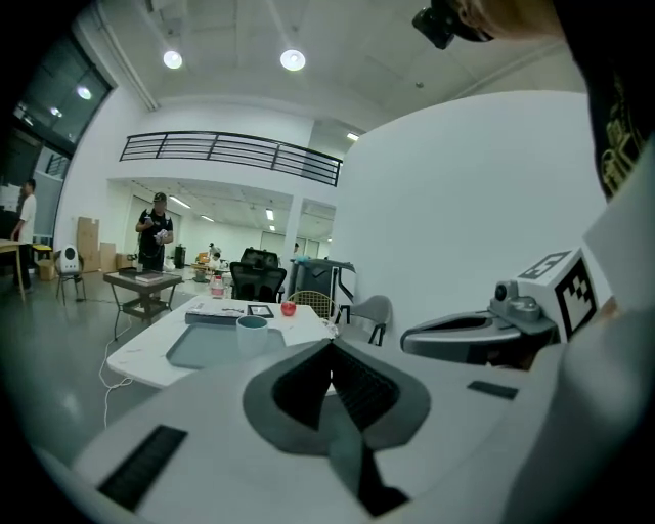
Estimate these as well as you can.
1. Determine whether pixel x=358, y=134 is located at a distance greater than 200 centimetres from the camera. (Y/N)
Y
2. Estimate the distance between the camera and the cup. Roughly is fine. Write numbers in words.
thirty-three centimetres
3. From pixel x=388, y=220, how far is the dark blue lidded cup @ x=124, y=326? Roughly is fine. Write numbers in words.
no dark blue lidded cup in this image
